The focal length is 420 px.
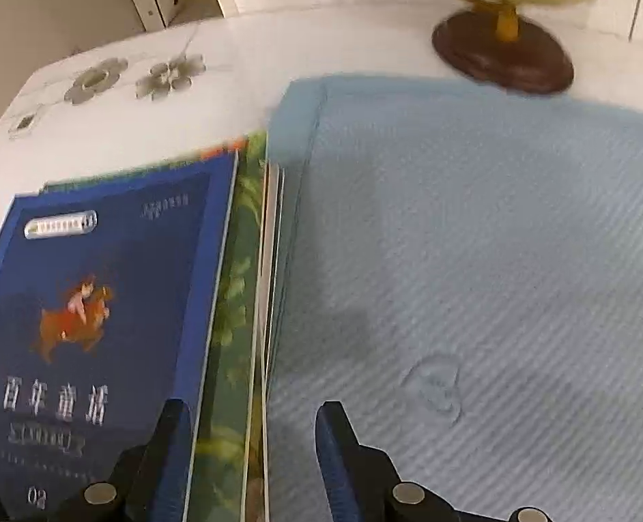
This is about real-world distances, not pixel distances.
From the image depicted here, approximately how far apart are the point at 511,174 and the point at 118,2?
2.233m

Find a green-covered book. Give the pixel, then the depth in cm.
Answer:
(235, 401), 14.8 cm

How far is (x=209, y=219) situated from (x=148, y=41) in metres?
0.386

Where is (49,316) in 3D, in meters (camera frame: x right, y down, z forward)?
(-0.135, 0.025, 0.179)

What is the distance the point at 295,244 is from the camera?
239 mm

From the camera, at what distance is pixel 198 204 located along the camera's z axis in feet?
0.636

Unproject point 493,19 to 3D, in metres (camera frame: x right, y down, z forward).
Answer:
(0.170, -0.227, 0.328)

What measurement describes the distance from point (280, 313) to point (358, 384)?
0.055 m

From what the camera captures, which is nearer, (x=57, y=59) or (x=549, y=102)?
(x=549, y=102)

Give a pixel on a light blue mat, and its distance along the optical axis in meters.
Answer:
(551, 300), 0.208 meters

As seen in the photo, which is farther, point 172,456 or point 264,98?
point 264,98

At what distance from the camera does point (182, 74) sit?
37.7cm

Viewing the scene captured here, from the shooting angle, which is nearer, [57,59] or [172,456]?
[172,456]

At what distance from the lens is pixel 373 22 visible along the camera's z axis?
38.1 cm

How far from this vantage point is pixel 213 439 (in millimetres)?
140

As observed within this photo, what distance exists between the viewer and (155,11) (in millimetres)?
1861

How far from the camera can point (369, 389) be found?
0.194m

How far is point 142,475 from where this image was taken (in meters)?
0.076

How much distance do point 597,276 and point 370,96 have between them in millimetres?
203
